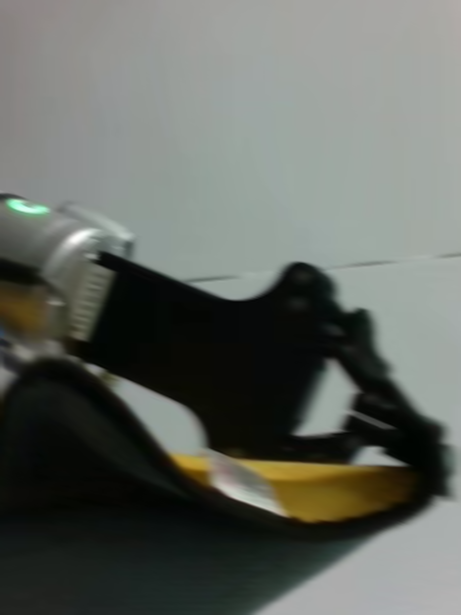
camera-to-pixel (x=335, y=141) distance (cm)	72
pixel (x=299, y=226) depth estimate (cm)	72
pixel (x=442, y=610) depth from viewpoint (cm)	78
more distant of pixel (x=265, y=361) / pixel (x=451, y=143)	pixel (x=451, y=143)
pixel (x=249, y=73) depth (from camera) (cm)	70
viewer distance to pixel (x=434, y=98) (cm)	73
